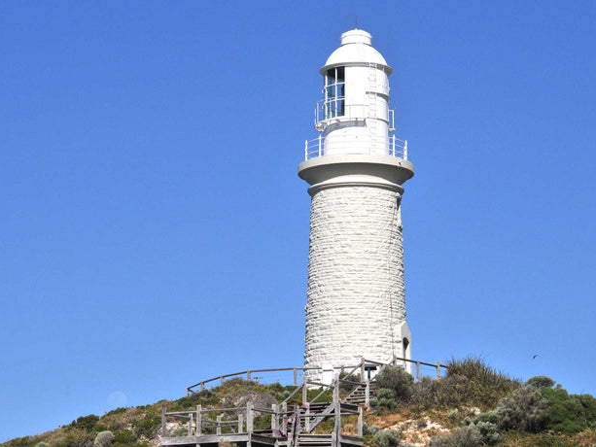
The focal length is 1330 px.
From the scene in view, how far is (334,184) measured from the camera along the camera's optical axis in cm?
5155

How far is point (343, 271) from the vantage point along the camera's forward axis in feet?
166

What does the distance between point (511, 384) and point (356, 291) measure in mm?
7465

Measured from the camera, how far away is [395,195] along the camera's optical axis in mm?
52221

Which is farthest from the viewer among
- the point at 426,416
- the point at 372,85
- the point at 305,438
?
the point at 372,85

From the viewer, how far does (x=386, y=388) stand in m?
46.4

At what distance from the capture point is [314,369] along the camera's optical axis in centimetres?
5079

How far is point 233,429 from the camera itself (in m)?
41.6

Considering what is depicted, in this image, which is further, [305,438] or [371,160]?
[371,160]

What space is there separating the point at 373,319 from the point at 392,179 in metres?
5.74

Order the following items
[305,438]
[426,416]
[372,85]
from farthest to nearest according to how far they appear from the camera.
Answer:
[372,85]
[426,416]
[305,438]

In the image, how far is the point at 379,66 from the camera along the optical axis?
5269 centimetres

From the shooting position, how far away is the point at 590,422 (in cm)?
4092

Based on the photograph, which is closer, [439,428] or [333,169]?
[439,428]

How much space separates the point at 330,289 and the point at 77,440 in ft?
36.2

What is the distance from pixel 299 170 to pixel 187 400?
1003cm

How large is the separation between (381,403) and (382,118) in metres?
12.6

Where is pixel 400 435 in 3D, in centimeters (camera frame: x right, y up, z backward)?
(319, -664, -4165)

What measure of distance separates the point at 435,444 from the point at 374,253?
41.0ft

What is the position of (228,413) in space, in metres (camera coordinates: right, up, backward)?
(-2.52, -6.95, -48.67)

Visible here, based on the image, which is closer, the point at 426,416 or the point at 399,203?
the point at 426,416

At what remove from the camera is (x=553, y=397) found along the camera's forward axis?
4182 cm

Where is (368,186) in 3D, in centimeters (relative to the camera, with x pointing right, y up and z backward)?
(275, 145, -5152)
